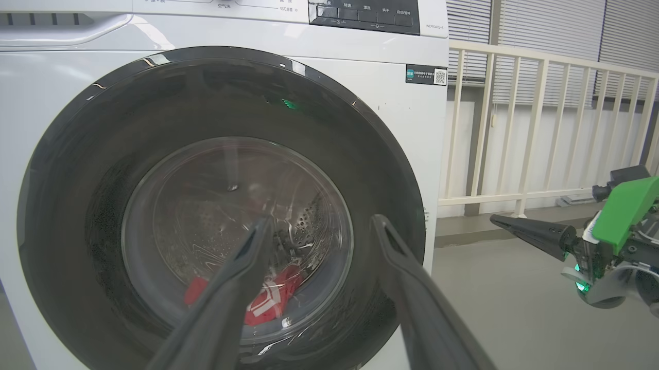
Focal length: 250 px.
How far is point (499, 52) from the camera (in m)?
1.264
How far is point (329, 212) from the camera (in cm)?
36.3
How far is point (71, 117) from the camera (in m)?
0.230
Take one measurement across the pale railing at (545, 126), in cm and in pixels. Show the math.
Actual span ≈ 83.4 cm
Edge pixels: (536, 197), (555, 54)
Span in the image = √((555 - 536)² + (197 - 54)²) = 144 px
